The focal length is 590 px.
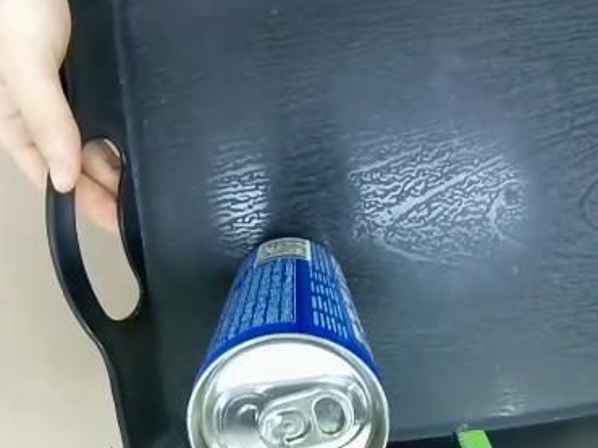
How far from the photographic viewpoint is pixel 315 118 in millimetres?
294

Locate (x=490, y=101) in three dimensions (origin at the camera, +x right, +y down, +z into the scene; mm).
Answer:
(101, -66, 294)

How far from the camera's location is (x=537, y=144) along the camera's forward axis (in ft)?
0.98

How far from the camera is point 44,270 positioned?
44.6 centimetres

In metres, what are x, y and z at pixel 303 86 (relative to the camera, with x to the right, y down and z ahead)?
(0.003, -0.069, 0.291)

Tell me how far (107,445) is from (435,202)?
0.35 metres

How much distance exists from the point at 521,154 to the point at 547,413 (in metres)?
0.16

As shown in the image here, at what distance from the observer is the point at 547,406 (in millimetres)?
325

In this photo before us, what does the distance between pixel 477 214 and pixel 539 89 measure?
7.6 centimetres

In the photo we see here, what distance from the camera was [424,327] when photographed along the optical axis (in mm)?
315

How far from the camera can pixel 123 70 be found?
11.23 inches

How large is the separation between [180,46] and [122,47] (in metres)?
0.03

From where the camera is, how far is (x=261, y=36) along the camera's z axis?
0.28m

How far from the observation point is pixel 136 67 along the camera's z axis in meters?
0.29

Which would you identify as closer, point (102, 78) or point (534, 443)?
point (102, 78)

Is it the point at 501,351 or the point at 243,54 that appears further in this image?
the point at 501,351

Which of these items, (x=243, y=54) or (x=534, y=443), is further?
(x=534, y=443)
